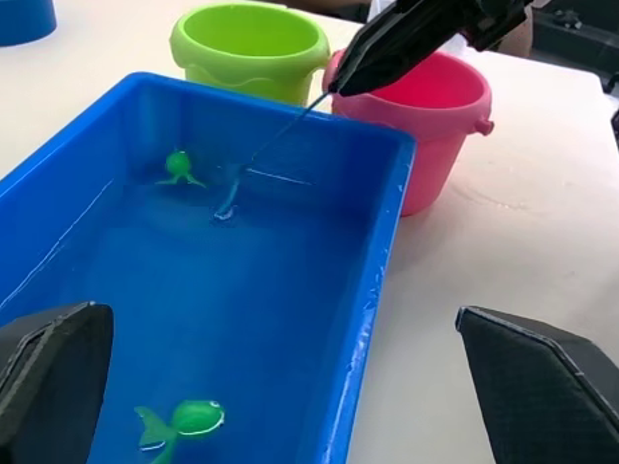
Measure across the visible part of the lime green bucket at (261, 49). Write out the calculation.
Real size ≈ 11.0 cm
Edge pixels: (171, 30), (325, 64)
Apparent size = sqrt((325 - 171)^2 + (64 - 30)^2) = 158 px
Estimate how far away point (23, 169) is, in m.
0.25
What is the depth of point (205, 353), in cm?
25.4
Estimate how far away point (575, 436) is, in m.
0.07
